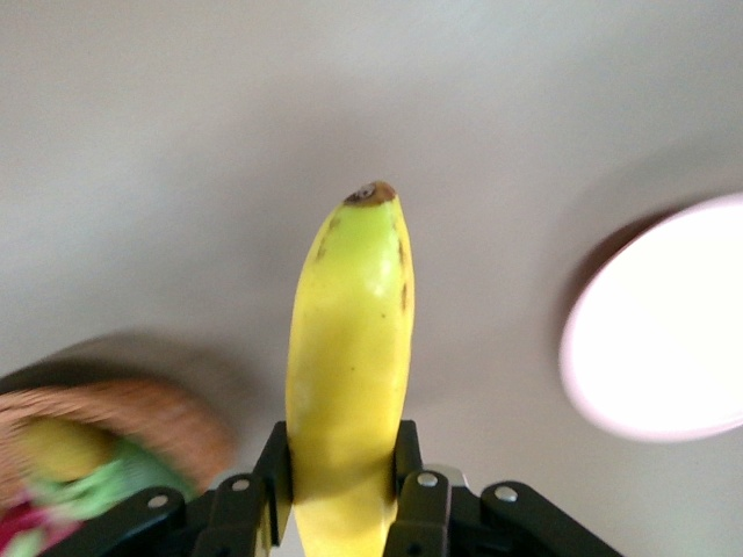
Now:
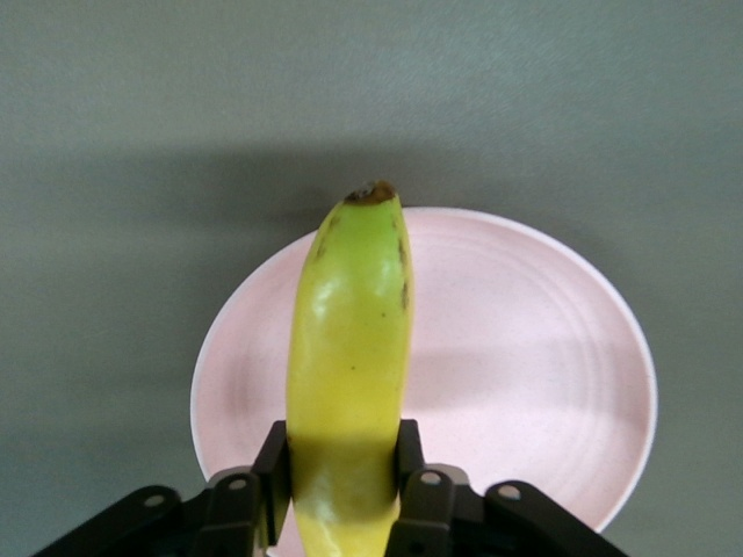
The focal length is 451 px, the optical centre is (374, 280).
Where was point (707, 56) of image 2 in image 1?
out of view
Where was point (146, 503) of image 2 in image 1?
on the gripper
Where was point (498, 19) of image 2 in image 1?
[689, 101]
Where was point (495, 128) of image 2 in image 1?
[699, 156]
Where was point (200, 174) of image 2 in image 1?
[533, 244]
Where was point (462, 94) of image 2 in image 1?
[676, 147]
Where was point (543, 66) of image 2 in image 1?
[722, 113]
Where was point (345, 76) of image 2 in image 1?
[606, 164]
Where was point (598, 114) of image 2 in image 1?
out of view
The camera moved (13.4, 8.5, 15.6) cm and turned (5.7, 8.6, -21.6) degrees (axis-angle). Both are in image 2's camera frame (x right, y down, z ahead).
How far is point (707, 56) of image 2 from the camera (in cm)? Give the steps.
Match in image 1: out of view, so can't triangulate
Depth by eye ≈ 16.5 cm
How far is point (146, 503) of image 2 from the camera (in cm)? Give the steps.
Match in image 1: it moves with the camera, so can't triangulate
Depth by eye ≈ 10.6 cm
